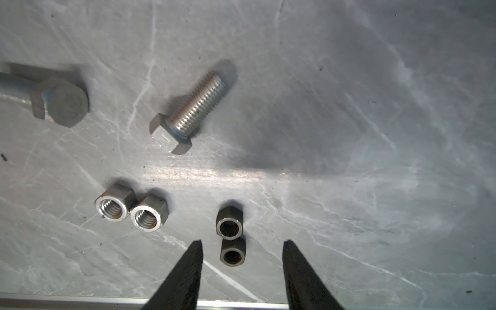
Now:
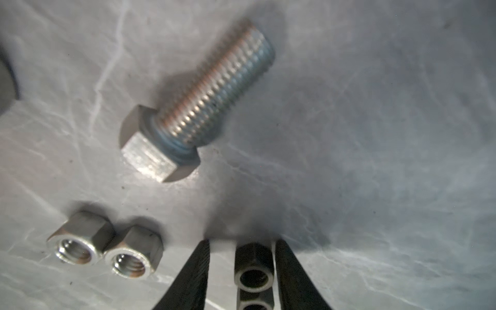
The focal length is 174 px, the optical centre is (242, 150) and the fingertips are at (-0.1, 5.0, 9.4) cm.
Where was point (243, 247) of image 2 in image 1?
[223, 209]
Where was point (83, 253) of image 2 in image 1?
[116, 211]
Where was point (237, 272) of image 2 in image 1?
[217, 223]
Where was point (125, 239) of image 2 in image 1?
[144, 201]
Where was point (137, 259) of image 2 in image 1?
[151, 214]
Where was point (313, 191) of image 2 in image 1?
[265, 166]
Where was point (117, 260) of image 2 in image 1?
[138, 215]
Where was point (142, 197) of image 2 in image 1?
[156, 173]
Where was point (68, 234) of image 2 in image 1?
[109, 195]
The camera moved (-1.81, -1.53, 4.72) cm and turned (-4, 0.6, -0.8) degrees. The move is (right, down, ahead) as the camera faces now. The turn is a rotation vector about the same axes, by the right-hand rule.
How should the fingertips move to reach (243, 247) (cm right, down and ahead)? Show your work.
In image 1: (223, 209)
Lens distortion: small
Without the rotation = (223, 209) rotated by (4, -0.6, 0.8) degrees = (221, 196)
Disparity in y = 196 − 247 = -51 px
Pixels from centre = 196 − 150 = 46 px
Depth = (focal length × move down − pixels from centre × move ahead) / disparity = (174 × (-1.53) − 46 × 4.72) / (-51) = (-266.22 − 217.12) / (-51) = -483.34 / (-51) = 9.5 cm
Right of the camera ≈ 0.1 cm
Down from the camera ≈ 5.0 cm
From the fingertips = (right, down, depth) − fingertips = (0.1, 5.0, 9.5) − (-0.1, 5.0, 9.4) = (0.2, 0.0, 0.1) cm
Would the fingertips close on that exact spot? yes
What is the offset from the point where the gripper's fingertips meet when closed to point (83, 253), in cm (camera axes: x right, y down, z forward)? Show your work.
In image 1: (116, 211)
Lens distortion: small
Without the rotation = (116, 211) rotated by (4, -0.6, 0.8) degrees = (115, 196)
Disparity in y = 196 − 253 = -57 px
Pixels from centre = 196 − 150 = 46 px
Depth = (focal length × move down − pixels from centre × move ahead) / disparity = (174 × (-1.53) − 46 × 4.72) / (-57) = (-266.22 − 217.12) / (-57) = -483.34 / (-57) = 8.5 cm
Right of the camera ≈ -7.7 cm
Down from the camera ≈ 4.7 cm
From the fingertips = (right, down, depth) − fingertips = (-7.7, 4.7, 8.5) − (-0.1, 5.0, 9.4) = (-7.6, -0.3, -0.9) cm
Would the fingertips close on that exact spot? no
